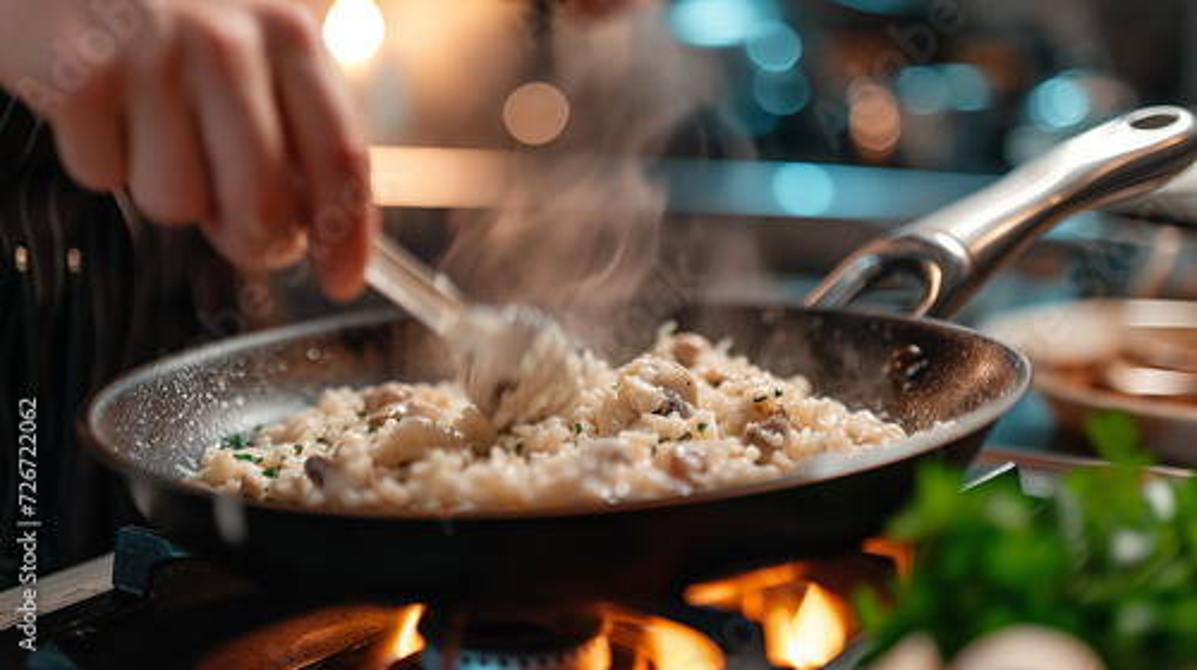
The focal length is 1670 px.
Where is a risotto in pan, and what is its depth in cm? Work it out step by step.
Pixel: (551, 455)
Opposite edges: (192, 477), (896, 427)
Size in pixels = sqrt((896 - 192)^2 + (477 - 427)^2) = 706 px
True size: about 22.4 cm
Distance = focal length * true size / size in pixels = 1670 * 22.4 / 706 = 53.0 cm
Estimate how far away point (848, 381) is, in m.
0.631
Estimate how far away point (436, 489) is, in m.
0.481
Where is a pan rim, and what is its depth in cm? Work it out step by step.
Pixel: (549, 513)
Opposite edges: (82, 427), (1030, 384)
Size in pixels = sqrt((1030 - 82)^2 + (427 - 384)^2) = 949 px
True size: about 25.6 cm
Distance = focal length * true size / size in pixels = 1670 * 25.6 / 949 = 45.0 cm
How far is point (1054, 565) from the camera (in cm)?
37.9
